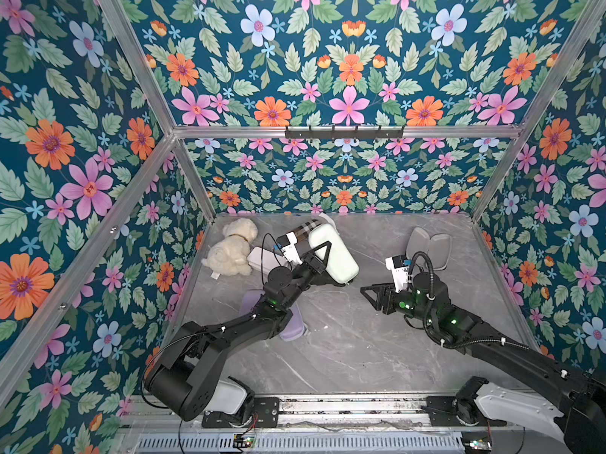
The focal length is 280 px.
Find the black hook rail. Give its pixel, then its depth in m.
(356, 134), 0.943 m
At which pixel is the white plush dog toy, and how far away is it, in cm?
(227, 255), 98.1 cm
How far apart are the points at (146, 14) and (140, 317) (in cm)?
82.9
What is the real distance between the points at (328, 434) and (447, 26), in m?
1.117
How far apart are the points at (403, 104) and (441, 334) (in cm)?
70.9
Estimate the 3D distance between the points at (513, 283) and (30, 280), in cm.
135.5
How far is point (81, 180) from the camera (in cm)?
63.6
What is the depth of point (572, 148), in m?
0.779
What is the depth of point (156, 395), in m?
0.440
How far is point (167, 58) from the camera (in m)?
0.791
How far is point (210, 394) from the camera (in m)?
0.461
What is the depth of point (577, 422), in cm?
41.0
